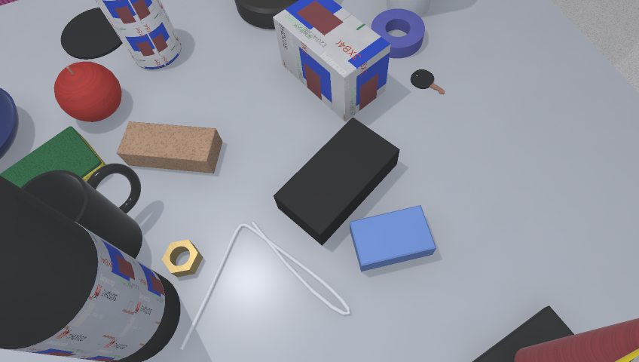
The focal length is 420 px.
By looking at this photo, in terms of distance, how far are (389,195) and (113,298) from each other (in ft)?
0.93

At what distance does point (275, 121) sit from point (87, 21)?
1.099 feet

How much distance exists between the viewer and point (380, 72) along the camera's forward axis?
0.48m

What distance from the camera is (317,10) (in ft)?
1.58

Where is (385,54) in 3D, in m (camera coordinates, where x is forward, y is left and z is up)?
(0.461, -0.072, 0.137)

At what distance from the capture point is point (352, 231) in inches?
16.56

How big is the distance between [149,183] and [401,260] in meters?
0.29

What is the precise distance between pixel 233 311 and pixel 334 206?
0.14m

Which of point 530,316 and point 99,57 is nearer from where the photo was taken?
point 530,316

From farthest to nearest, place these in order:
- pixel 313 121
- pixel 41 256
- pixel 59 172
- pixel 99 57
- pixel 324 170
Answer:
pixel 99 57
pixel 313 121
pixel 324 170
pixel 59 172
pixel 41 256

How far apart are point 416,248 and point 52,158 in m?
0.41

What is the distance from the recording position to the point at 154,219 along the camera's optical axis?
466 millimetres

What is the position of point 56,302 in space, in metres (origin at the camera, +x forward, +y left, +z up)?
(0.248, 0.154, -0.071)

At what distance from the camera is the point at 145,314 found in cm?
34.8

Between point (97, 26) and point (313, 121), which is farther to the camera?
point (97, 26)

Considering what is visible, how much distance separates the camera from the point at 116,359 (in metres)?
0.36

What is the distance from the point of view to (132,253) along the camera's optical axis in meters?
0.44

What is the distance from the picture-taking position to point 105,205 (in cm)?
39.0

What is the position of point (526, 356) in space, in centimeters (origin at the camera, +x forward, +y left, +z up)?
(34.4, -16.8, -14.2)

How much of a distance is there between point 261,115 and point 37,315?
0.33 meters

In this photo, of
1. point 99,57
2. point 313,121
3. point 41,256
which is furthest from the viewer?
point 99,57

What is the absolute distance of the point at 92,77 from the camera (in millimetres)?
483

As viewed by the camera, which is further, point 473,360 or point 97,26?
point 97,26
